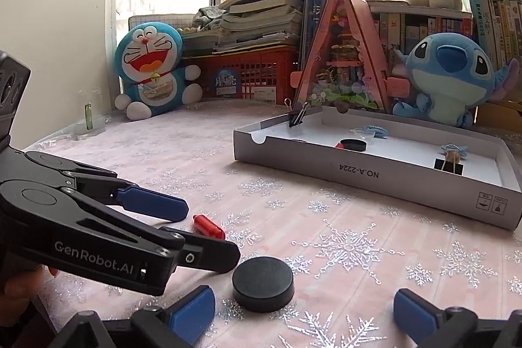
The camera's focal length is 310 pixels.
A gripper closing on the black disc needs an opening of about 1.2 in.
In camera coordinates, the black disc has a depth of 6.1 in.
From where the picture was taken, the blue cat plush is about 23.2 in away.
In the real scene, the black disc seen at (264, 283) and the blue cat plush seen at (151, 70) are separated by 26.4 in, point to point.
